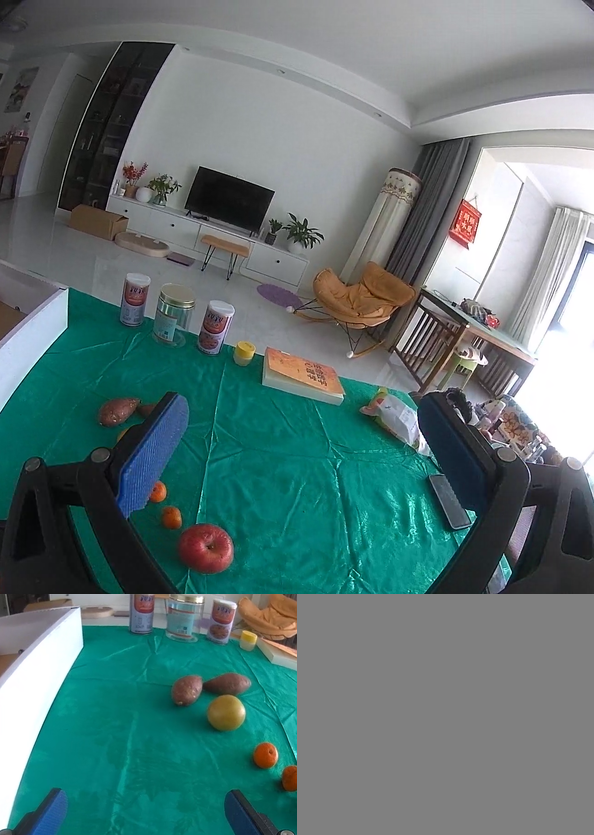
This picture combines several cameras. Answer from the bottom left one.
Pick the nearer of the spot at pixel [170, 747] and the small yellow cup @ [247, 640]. That would be the spot at pixel [170, 747].
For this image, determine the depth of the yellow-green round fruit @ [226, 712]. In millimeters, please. It's 256 millimeters away.
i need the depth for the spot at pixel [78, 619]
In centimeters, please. I'd say 39.1 centimeters.
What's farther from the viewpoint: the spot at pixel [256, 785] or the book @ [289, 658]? The book @ [289, 658] sits farther back.
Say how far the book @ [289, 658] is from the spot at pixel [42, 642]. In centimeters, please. 59.2 centimeters
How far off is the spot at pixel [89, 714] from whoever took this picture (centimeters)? The spot at pixel [89, 714] sits about 28.4 centimeters away.
